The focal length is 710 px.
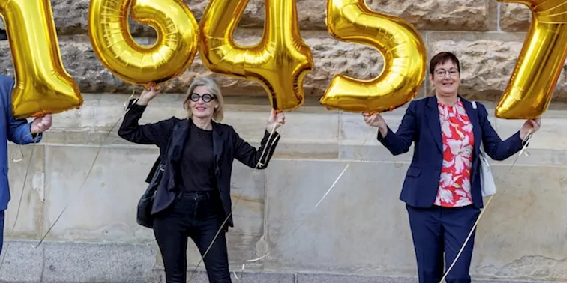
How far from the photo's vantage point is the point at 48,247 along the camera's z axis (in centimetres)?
560

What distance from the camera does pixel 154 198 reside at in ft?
12.1

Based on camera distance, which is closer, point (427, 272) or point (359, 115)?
point (427, 272)

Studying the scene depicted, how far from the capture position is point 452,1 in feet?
16.2

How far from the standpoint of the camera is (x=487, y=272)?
16.0ft

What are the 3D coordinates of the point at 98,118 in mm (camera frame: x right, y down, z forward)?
(-1546, -192, 5812)

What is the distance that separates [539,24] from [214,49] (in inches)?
67.0

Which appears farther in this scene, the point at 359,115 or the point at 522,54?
the point at 359,115

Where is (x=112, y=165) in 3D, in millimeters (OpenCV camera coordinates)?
(-1391, 192, 5642)

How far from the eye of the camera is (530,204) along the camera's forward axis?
4878 mm

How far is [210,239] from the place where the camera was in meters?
3.71

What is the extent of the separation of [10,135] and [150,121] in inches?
67.8

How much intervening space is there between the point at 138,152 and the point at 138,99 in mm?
2051

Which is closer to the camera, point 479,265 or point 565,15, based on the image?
point 565,15

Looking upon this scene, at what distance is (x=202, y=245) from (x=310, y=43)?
1.86 meters

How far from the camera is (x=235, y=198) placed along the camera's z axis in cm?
491

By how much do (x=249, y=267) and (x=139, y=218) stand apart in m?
1.33

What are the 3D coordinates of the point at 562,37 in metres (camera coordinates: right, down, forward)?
(1.43, -0.53, 3.76)

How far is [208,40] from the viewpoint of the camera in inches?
148

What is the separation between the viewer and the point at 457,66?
153 inches

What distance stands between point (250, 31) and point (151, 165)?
1.38 meters
